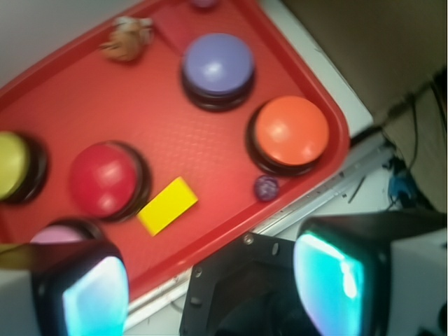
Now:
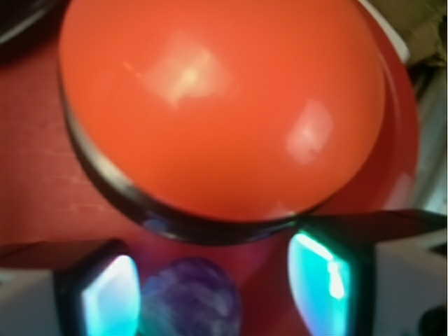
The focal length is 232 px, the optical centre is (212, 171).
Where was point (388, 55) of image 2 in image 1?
[342, 131]
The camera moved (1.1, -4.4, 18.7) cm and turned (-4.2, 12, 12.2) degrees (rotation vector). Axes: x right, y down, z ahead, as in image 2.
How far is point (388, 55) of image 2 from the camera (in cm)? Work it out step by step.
In image 1: (342, 131)
Lens distortion: too large to triangulate
Depth ≈ 7.4 cm
